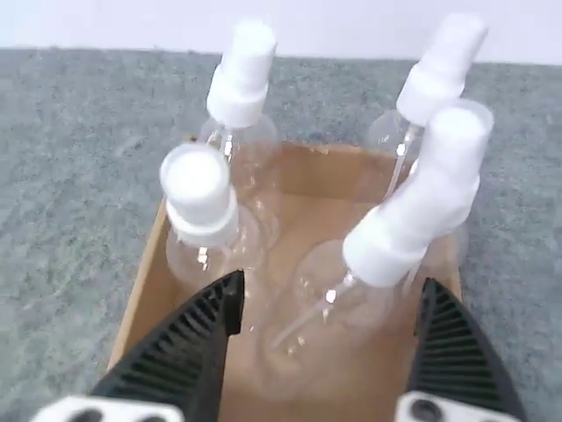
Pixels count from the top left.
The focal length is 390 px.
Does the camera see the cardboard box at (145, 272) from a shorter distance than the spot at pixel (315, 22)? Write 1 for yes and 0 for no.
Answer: 1
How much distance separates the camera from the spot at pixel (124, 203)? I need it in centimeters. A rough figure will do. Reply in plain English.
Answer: Roughly 30 cm.
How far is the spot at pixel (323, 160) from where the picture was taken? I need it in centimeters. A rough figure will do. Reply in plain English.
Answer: Estimated at 26 cm.
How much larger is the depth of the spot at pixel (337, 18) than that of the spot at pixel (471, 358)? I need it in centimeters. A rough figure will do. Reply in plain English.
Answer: About 26 cm further away.
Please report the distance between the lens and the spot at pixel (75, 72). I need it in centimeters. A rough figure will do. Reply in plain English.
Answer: It's 38 cm away.
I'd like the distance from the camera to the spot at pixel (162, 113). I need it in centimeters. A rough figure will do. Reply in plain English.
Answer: I'd say 36 cm.
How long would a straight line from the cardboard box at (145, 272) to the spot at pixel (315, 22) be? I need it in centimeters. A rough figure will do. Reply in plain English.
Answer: They're about 27 cm apart.
